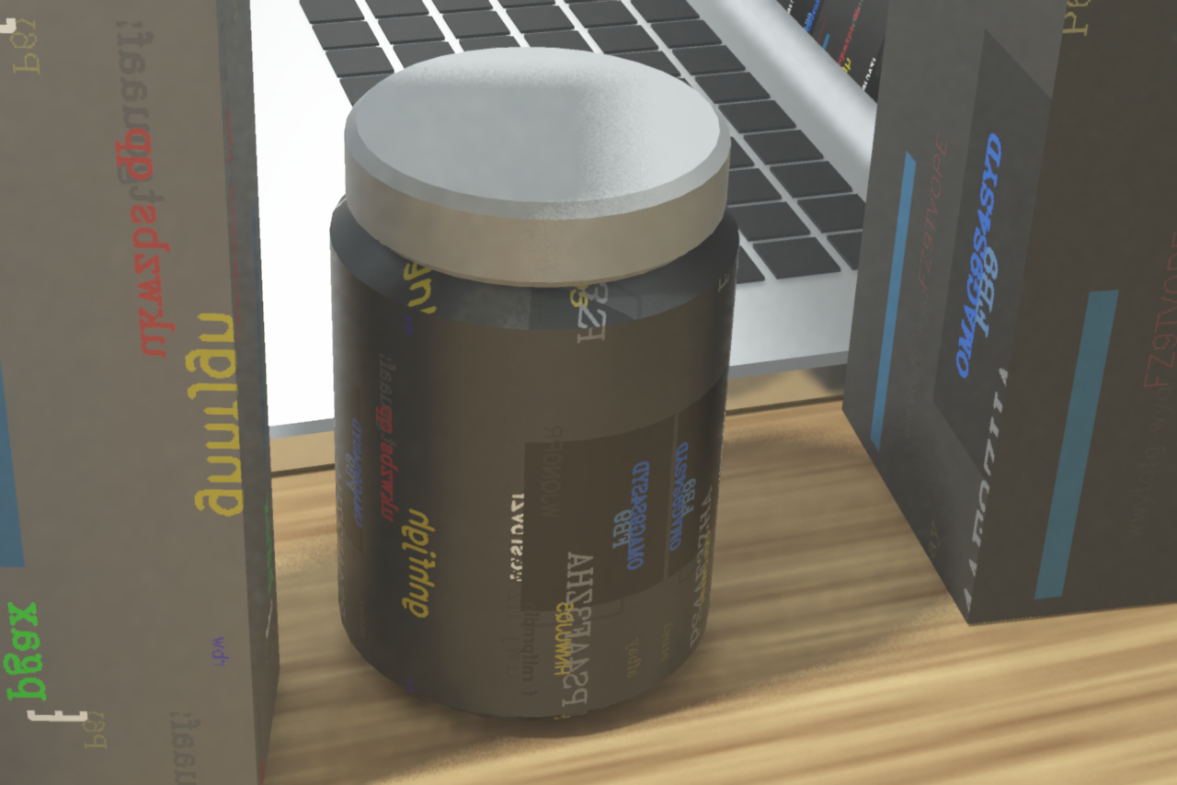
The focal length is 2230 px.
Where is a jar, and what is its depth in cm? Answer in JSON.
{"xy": [530, 377], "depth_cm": 35.5}
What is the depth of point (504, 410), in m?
0.359
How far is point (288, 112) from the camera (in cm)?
58.5
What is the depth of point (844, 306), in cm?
50.9
